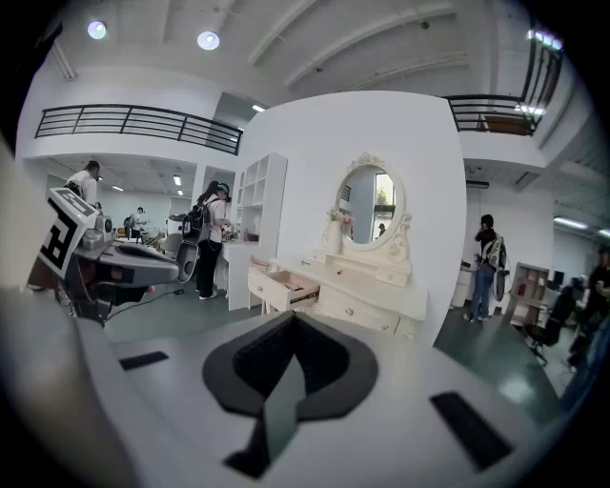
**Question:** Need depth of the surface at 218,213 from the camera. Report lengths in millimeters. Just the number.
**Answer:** 1472

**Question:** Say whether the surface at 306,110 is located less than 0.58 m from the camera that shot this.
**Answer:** No.

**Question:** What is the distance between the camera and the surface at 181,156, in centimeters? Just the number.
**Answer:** 242.5

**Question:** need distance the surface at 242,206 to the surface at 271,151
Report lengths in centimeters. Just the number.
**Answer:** 97.8

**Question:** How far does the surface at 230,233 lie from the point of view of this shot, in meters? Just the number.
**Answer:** 1.833

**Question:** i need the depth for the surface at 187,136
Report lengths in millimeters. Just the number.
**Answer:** 2444

